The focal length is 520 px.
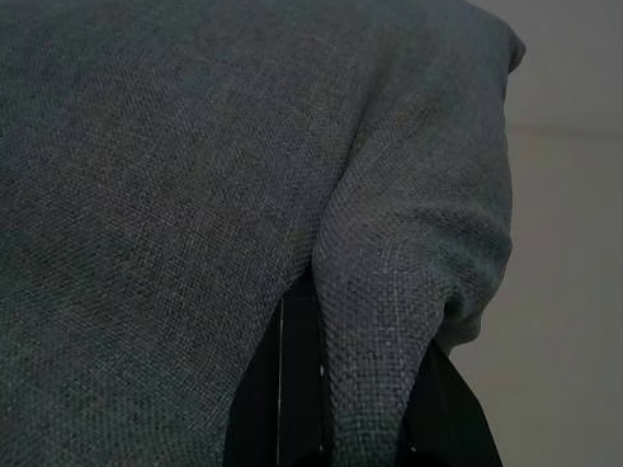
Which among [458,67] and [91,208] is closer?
[91,208]

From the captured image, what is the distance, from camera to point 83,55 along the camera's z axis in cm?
12.0

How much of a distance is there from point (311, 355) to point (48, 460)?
42 millimetres

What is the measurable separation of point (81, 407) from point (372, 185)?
0.066m

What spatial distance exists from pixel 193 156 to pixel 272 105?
0.079 ft

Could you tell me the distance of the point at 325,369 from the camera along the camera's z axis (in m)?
0.075

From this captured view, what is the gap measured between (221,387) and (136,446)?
0.63 inches

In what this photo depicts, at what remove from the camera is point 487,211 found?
0.118 metres

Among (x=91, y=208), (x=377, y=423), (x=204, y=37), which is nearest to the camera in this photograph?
(x=377, y=423)

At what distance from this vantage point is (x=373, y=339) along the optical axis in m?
0.075

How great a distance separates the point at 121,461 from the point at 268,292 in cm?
3.7

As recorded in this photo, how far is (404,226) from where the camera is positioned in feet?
0.313

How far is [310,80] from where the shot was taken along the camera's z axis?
0.127m

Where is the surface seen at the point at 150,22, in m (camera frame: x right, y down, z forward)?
(-0.042, -0.055, 0.131)

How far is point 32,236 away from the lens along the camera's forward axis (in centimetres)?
9.8

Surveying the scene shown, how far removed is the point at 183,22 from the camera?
0.133 metres

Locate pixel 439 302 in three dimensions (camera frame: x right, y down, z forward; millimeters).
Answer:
(20, 11, 82)

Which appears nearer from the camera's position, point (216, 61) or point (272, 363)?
point (272, 363)

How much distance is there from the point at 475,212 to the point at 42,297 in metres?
0.088

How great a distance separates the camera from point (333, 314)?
8.1 centimetres

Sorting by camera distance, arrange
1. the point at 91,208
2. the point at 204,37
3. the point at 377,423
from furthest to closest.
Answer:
the point at 204,37
the point at 91,208
the point at 377,423

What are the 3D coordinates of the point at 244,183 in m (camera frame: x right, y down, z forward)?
(-0.014, -0.010, 0.105)

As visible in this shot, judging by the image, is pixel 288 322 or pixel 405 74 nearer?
pixel 288 322
